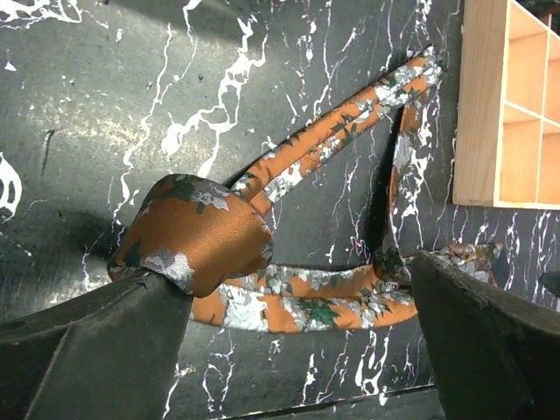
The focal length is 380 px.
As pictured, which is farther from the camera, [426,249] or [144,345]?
[426,249]

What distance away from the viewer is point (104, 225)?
0.734 ft

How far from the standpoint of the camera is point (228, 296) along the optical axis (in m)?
0.26

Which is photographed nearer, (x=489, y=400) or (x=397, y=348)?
(x=489, y=400)

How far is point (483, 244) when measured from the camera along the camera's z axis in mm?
476

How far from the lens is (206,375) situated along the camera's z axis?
0.874ft

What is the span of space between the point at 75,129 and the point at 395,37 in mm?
290

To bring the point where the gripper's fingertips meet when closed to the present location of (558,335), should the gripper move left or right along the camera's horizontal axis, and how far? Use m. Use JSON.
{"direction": "right", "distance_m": 0.040}

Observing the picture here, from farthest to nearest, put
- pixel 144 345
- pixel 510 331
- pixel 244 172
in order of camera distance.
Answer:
pixel 244 172, pixel 144 345, pixel 510 331

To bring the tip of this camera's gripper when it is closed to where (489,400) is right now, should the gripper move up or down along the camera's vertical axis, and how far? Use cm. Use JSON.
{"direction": "down", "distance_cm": 2.5}

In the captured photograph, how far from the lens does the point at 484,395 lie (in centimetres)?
8.5

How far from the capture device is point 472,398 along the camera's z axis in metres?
0.09

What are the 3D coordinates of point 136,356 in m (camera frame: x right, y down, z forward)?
(-0.038, 0.039, 0.102)

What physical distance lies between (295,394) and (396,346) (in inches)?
5.28

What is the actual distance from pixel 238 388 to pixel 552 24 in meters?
0.56

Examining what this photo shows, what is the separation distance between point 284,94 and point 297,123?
0.02 m

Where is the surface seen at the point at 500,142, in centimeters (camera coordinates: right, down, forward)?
(23.7, -7.3, 38.8)

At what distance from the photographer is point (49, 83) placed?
20.4 cm

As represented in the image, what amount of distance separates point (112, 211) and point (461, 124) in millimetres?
377

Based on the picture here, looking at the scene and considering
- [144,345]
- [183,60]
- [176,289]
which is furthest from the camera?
[183,60]

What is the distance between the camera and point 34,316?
0.09 meters

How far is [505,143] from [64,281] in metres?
0.51

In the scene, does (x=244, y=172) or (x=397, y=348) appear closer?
(x=244, y=172)

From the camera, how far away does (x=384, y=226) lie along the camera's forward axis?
36.1 centimetres

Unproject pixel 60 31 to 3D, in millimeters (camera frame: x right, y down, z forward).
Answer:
(-114, -93, 205)

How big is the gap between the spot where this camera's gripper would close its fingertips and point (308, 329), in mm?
165

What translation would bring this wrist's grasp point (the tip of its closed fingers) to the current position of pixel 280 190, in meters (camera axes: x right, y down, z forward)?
(-0.008, -0.034, 0.136)
